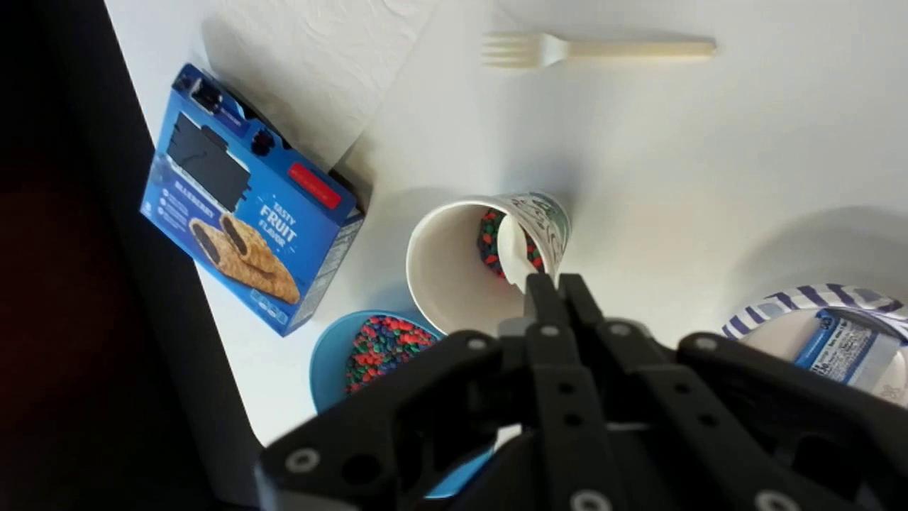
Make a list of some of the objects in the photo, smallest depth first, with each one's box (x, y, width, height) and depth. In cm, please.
- striped paper bowl: [722, 284, 186, 56], 30.3 cm
- blue snack bar wrapper: [794, 309, 108, 83], 33.3 cm
- paper cup: [406, 192, 165, 142], 34.0 cm
- white plastic fork: [482, 33, 234, 35], 37.3 cm
- small colorful candy: [477, 209, 68, 69], 38.3 cm
- white paper napkin: [201, 0, 237, 170], 43.7 cm
- small colorful candy: [345, 316, 93, 79], 45.5 cm
- blue snack box: [140, 64, 225, 272], 45.8 cm
- blue bowl: [310, 310, 181, 188], 46.5 cm

